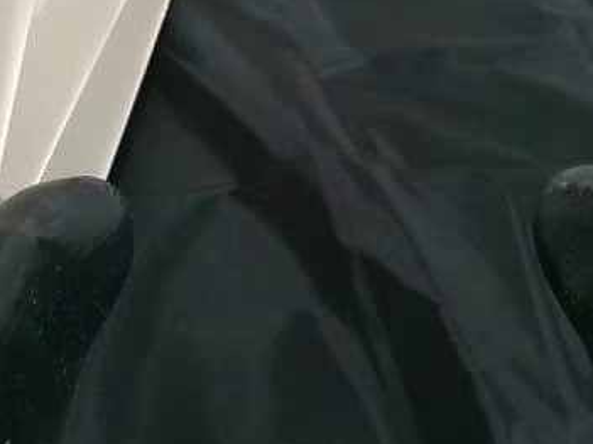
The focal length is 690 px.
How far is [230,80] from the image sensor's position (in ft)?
1.25

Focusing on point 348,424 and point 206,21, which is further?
point 206,21

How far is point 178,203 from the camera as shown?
0.31 meters

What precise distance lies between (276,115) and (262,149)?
3.0 centimetres

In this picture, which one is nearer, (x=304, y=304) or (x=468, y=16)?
(x=304, y=304)

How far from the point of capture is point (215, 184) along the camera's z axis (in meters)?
0.32

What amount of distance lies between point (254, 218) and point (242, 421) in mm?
97

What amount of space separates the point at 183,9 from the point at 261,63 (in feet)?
0.26

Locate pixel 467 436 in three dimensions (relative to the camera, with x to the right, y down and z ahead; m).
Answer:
(0.058, 0.073, 0.244)

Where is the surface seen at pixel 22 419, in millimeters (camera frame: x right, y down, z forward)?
(-26, 19, 67)

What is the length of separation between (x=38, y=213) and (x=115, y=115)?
0.24 metres

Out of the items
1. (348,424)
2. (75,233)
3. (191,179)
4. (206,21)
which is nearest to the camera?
(75,233)

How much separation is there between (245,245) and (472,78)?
190 mm

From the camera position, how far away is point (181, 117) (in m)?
0.35

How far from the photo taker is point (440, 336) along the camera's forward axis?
0.27 m

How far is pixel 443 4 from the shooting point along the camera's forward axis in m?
0.48

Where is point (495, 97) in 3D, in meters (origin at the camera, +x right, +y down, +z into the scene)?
(0.113, -0.071, 0.389)

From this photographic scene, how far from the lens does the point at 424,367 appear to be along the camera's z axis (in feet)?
0.86

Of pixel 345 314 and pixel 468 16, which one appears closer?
pixel 345 314

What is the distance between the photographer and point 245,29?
1.386ft

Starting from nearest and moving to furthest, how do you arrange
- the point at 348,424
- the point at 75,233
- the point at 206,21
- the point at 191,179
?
the point at 75,233, the point at 348,424, the point at 191,179, the point at 206,21

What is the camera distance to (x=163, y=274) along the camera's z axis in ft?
0.93

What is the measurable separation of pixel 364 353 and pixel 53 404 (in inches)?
7.82
